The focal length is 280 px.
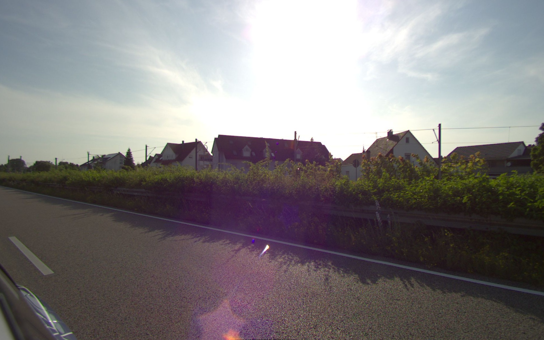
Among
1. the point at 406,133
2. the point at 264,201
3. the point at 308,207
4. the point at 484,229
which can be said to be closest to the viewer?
the point at 484,229

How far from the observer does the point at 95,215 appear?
1032 centimetres

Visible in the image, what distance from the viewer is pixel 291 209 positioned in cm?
705

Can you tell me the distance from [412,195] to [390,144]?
4190 cm

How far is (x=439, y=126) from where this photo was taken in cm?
2776

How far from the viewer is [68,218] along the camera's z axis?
9.92m

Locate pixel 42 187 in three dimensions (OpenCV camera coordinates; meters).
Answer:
(-20.15, 1.65, 25.27)

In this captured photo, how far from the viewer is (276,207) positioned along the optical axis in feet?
24.4

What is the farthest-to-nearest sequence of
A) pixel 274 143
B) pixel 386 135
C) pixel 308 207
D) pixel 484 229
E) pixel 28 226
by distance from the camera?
pixel 274 143, pixel 386 135, pixel 28 226, pixel 308 207, pixel 484 229

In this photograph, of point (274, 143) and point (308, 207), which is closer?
point (308, 207)

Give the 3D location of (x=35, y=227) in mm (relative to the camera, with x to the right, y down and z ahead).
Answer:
(-6683, 1642, 8124)

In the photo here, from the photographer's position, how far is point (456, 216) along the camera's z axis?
189 inches

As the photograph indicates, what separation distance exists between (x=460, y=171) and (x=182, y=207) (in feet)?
28.3

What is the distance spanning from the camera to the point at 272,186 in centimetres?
776

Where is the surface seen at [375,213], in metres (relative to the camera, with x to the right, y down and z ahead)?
(2.20, 0.88, 5.77)

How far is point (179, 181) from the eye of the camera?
10.4m

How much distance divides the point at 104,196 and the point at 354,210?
12763 millimetres

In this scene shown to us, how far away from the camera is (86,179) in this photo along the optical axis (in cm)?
1748

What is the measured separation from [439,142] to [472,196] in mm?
26828

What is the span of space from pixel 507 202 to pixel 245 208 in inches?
229

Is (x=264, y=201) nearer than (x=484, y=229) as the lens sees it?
No

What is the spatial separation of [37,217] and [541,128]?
147 ft

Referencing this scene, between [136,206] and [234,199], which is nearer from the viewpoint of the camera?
[234,199]
